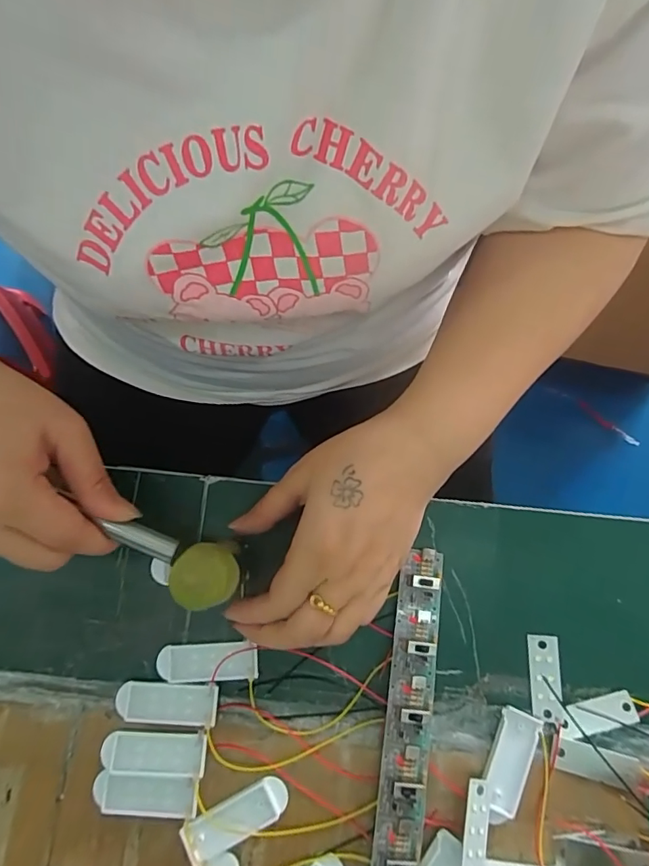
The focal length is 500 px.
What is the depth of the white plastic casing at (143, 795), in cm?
26.8
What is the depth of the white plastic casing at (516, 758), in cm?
26.9
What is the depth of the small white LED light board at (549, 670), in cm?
28.2
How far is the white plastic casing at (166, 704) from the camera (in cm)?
27.9
